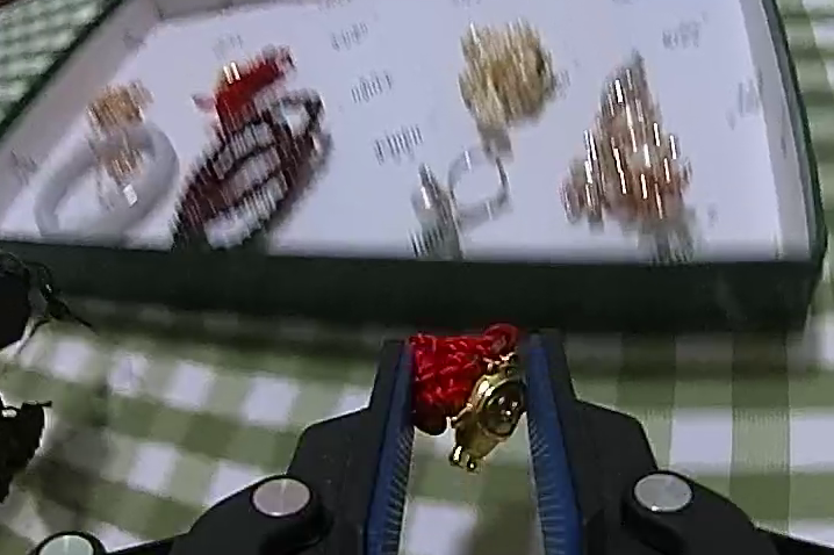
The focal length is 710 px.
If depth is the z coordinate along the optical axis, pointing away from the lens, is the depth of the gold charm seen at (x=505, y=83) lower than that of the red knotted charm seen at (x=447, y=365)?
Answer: no
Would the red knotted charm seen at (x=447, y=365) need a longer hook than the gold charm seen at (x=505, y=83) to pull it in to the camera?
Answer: no
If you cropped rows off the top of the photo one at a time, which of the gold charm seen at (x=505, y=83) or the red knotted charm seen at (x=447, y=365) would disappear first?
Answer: the gold charm
